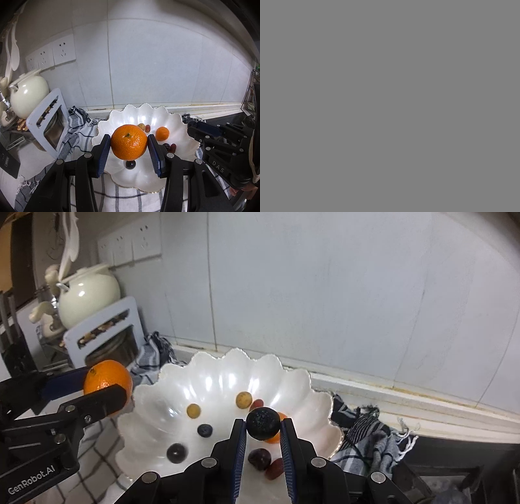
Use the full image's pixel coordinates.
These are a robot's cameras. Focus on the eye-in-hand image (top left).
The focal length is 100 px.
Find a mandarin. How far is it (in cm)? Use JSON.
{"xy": [129, 144], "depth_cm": 10.4}
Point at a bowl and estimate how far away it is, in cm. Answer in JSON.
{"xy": [183, 125], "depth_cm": 28.9}
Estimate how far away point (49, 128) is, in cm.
23.4
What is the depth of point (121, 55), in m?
0.271
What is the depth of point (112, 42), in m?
0.245
